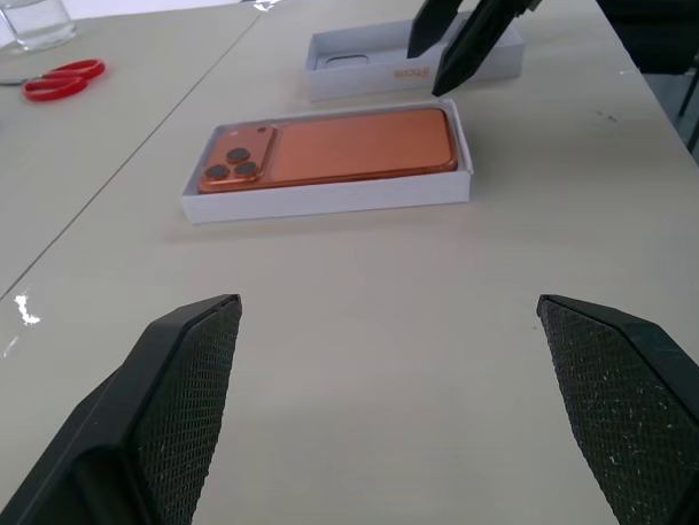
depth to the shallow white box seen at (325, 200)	271 mm
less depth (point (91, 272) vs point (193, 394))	point (193, 394)
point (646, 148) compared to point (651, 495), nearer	point (651, 495)
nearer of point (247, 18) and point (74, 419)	point (74, 419)
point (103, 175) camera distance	348 mm
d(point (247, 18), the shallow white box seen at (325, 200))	452 mm
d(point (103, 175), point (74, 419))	338 mm
